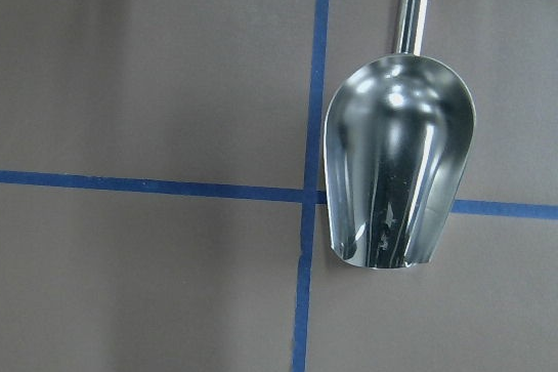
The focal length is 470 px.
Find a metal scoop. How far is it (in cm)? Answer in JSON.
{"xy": [401, 117], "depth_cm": 31.9}
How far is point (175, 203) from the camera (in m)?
0.362
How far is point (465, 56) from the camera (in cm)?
34.9
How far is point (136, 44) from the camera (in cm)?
36.8
